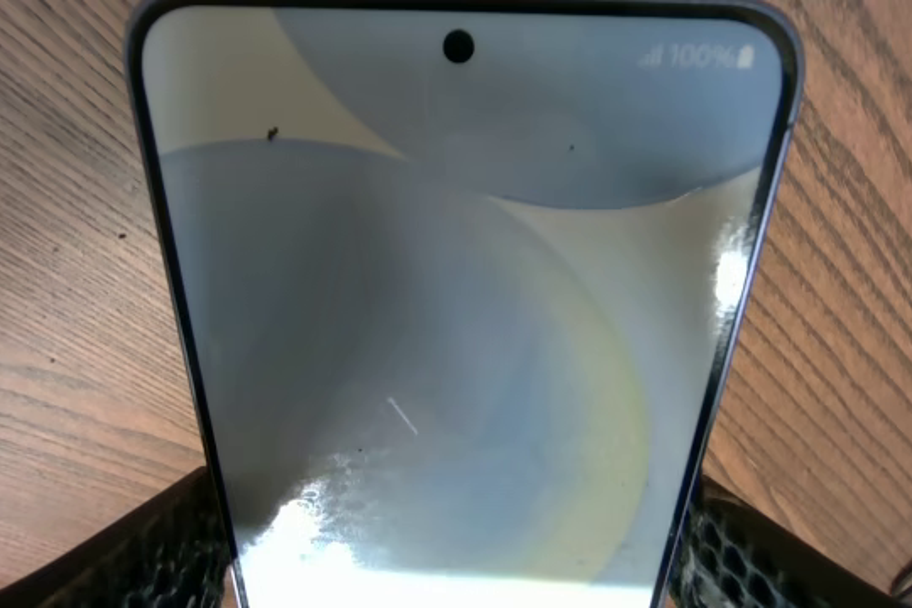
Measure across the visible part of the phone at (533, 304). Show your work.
Actual size ≈ 7.3 cm
Endpoints: (174, 304), (742, 304)
Size in the image = 742 - 174 = 568 px
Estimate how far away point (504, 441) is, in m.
0.078
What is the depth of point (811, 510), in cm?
28.2
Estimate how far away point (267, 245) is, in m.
0.068
